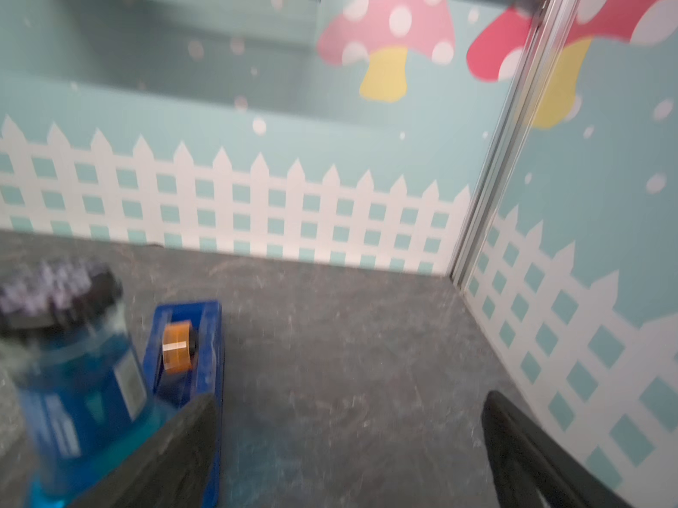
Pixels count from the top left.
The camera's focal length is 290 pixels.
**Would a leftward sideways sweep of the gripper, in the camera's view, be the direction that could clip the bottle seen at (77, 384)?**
yes

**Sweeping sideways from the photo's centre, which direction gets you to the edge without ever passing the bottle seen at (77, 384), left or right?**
right

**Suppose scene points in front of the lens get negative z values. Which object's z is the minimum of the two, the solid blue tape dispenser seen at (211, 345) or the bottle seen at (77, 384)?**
the solid blue tape dispenser

